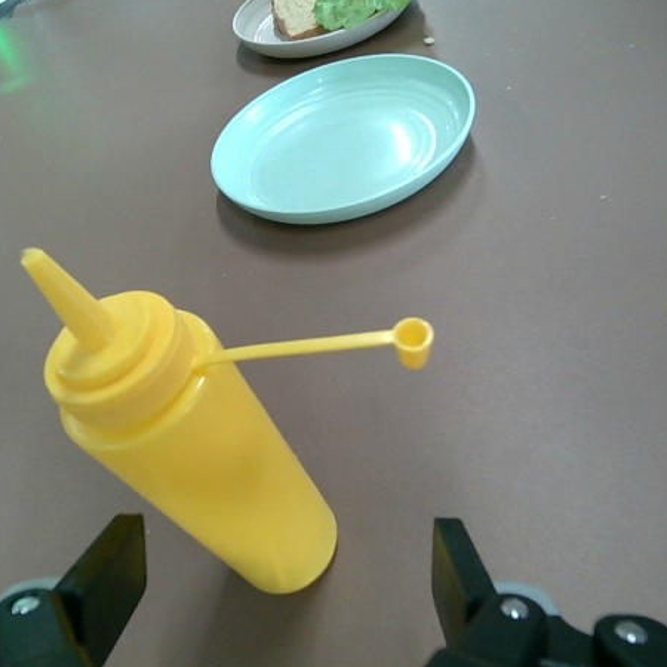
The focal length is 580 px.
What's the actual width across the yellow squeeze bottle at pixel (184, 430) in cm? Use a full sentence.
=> The yellow squeeze bottle at pixel (184, 430) has a width of 4.1 cm.
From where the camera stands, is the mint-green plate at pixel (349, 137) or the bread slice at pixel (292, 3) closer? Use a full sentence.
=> Of the mint-green plate at pixel (349, 137) and the bread slice at pixel (292, 3), the lower depth value goes to the mint-green plate.
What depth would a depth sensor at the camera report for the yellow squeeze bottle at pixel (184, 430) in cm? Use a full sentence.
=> Seen from the camera, the yellow squeeze bottle at pixel (184, 430) lies at a depth of 14.7 cm.
